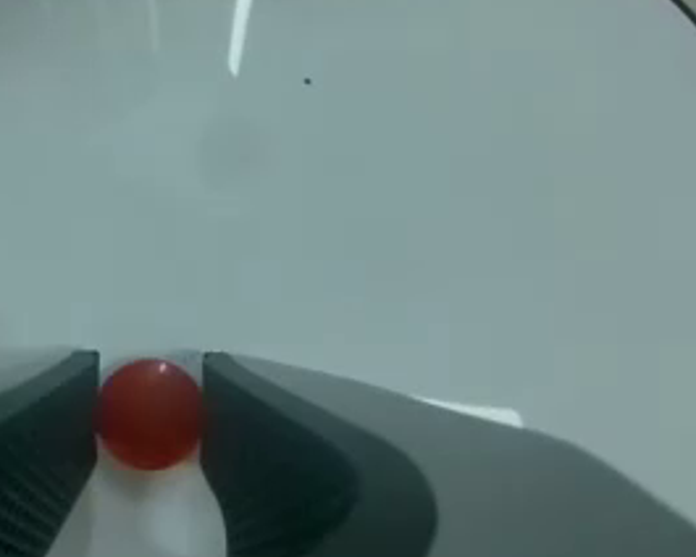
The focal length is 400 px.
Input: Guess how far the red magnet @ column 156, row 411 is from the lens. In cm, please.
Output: 10.1
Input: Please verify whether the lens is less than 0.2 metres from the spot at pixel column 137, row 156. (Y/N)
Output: Y
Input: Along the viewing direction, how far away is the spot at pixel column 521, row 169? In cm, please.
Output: 16.4
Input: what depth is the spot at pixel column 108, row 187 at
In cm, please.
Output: 11.2
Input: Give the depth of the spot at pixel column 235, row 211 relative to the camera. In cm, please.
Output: 12.4
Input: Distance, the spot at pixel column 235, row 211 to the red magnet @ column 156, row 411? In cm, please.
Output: 6.5
